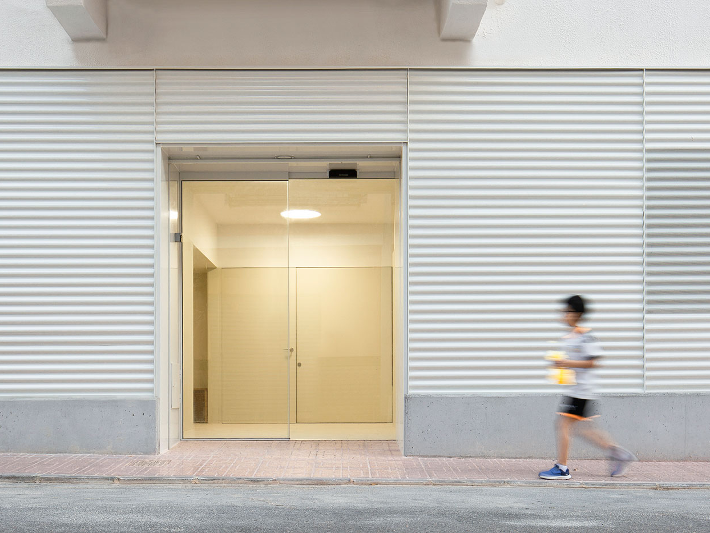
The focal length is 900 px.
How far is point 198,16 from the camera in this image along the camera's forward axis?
34.2 ft

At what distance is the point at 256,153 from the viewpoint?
36.2 feet

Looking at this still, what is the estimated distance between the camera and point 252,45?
34.1 ft

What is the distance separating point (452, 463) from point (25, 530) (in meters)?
4.79

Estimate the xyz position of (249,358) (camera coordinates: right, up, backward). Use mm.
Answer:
(-1331, -1167, -11596)

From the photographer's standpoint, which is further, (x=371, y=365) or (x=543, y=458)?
(x=371, y=365)

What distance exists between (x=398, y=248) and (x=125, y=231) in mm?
3194

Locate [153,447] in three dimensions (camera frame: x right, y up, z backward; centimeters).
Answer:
(-223, -201, -1024)

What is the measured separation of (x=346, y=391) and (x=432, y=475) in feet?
9.76

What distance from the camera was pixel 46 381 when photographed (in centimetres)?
1040

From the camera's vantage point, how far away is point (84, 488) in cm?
824

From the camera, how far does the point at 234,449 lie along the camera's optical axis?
35.0 ft

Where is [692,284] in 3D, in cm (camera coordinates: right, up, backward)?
(387, -21, -1015)

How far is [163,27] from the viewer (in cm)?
1043

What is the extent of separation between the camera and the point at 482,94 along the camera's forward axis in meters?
10.3

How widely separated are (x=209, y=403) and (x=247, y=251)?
6.46ft

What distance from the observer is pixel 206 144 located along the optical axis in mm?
10461

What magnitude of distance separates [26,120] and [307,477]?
5251 millimetres

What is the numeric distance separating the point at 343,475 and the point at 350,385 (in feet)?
10.0
